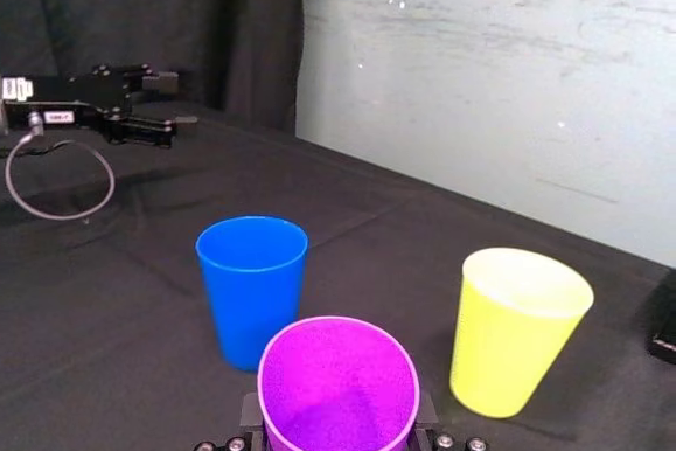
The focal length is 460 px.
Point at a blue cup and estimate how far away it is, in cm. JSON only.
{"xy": [251, 256], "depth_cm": 30.0}
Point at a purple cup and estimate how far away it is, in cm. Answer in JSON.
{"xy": [338, 377], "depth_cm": 19.1}
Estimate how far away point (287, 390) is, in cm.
18.7
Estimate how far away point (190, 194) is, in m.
0.517
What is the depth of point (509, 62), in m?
0.695
